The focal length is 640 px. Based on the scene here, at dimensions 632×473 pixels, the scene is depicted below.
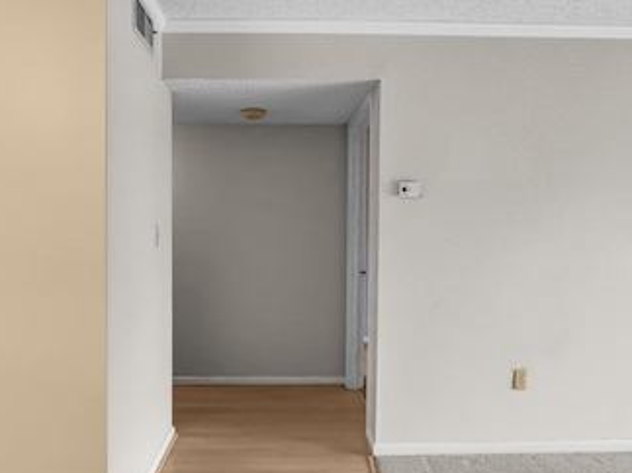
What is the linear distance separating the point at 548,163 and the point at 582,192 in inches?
10.2

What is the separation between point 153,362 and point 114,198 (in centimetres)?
120

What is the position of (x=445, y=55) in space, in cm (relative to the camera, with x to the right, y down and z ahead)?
(73, -103, 370)

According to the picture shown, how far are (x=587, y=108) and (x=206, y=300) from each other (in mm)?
3230

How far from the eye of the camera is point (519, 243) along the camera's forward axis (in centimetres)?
379

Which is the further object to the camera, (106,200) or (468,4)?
(468,4)

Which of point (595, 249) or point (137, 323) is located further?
point (595, 249)

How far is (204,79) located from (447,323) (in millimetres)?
1982

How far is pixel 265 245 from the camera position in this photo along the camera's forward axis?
5421mm

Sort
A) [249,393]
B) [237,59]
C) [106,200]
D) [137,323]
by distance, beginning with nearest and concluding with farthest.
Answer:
[106,200] < [137,323] < [237,59] < [249,393]

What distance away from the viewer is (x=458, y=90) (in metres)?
3.72

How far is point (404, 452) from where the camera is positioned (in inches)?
147

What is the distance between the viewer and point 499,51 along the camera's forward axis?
3.72 m

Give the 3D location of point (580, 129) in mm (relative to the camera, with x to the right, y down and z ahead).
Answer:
(1511, -616, 3796)

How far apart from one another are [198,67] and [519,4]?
1.74m

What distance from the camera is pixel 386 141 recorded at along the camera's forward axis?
3.70 m

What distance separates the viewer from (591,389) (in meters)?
3.85

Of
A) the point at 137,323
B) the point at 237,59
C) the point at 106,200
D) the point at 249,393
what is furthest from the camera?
the point at 249,393

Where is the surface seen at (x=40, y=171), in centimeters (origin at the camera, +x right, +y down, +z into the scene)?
(-105, -25, 235)

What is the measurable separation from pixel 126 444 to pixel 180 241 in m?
2.78

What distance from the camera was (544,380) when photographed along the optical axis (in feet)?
12.5

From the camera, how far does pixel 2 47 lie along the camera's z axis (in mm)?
2333
